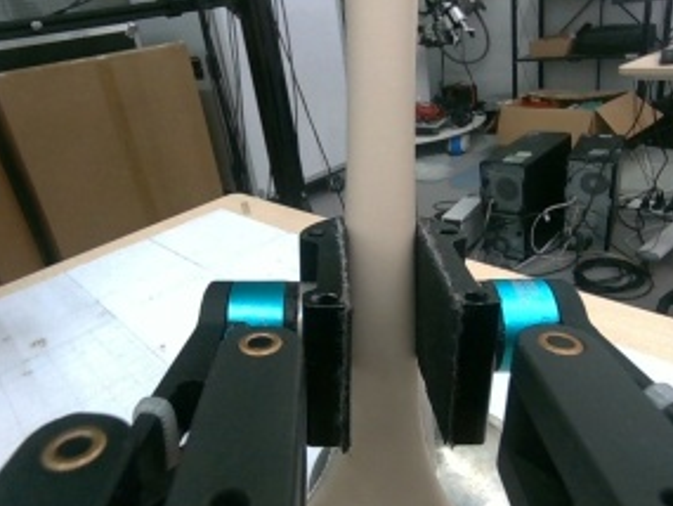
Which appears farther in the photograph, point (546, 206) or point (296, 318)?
point (546, 206)

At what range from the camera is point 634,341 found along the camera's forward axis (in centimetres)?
41.7

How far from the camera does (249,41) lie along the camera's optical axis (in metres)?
1.543

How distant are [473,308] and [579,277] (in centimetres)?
177.0

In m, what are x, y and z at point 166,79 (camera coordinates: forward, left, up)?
(2.057, 0.693, 0.707)

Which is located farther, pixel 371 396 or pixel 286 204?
pixel 286 204

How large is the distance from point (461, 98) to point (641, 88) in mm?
1059

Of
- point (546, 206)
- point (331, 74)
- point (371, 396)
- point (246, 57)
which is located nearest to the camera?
point (371, 396)

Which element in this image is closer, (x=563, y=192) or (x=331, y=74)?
(x=563, y=192)

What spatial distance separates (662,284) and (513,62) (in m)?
2.089

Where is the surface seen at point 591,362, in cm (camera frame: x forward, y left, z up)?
(6.3, -3.1, -1.3)

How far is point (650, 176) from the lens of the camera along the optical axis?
230.3cm

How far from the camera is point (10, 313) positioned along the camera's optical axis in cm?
63.1

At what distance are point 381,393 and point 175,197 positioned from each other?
86.88 inches

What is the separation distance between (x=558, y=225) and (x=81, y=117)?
1766 millimetres

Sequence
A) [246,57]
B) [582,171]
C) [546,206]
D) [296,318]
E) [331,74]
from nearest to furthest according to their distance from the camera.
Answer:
[296,318] → [246,57] → [582,171] → [546,206] → [331,74]

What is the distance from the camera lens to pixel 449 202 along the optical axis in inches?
97.49

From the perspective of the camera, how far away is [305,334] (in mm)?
75

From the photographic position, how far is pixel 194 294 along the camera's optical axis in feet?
1.979

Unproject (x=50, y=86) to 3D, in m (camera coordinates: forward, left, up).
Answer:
(1.743, 0.995, 0.580)

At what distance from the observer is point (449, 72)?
3.599 meters

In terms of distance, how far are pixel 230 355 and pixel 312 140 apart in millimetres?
2601

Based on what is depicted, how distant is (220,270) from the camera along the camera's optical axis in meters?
0.648
